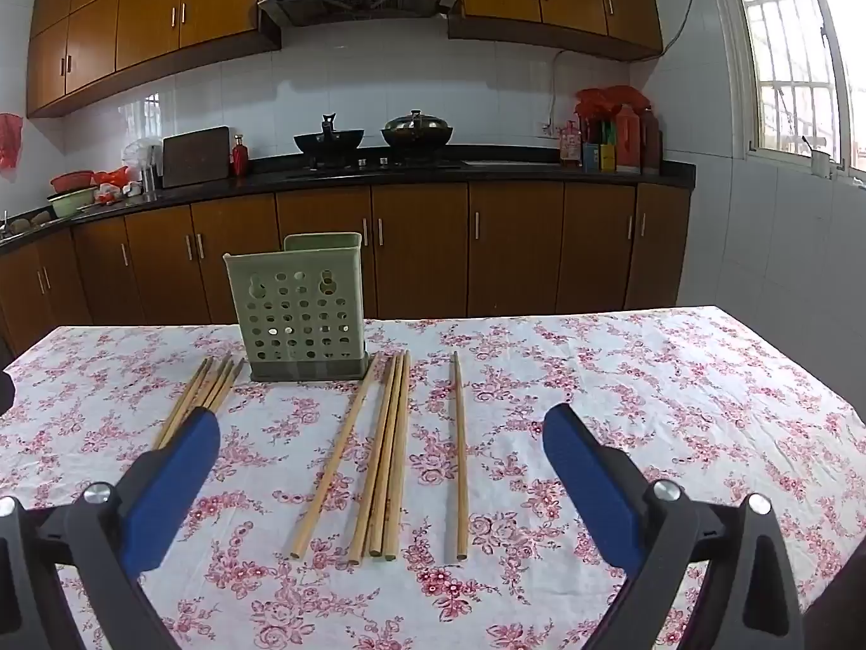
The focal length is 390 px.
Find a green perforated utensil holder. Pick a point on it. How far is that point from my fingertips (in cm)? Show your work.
Where the fingertips would meet: pixel (386, 410), depth ≈ 12.9 cm
Green perforated utensil holder: pixel (297, 299), depth ≈ 36.5 cm
Forward = object depth - fingertip depth = 36.5 - 12.9 = 23.6 cm
Right of the fingertips ≈ -8.2 cm
Down from the fingertips ≈ -4.0 cm
Distance = √(forward² + right² + down²) = √(23.6² + (-8.2)² + (-4.0)²) = 25.3 cm
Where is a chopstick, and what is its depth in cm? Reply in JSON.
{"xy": [305, 531], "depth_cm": 22.2}
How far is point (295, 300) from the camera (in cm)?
36.5
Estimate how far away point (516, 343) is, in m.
0.457
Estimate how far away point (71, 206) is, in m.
1.638
